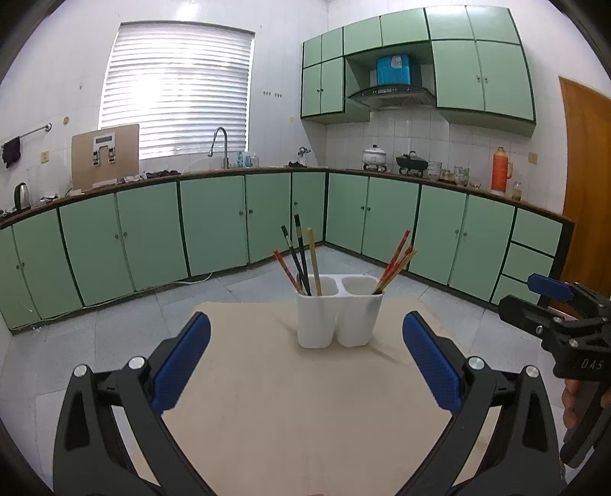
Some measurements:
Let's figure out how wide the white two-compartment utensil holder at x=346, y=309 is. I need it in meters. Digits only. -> 0.139
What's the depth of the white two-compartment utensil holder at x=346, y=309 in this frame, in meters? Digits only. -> 0.383
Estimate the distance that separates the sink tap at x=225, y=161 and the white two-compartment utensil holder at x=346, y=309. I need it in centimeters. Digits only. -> 191.0
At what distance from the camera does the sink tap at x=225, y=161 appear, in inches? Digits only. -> 74.1
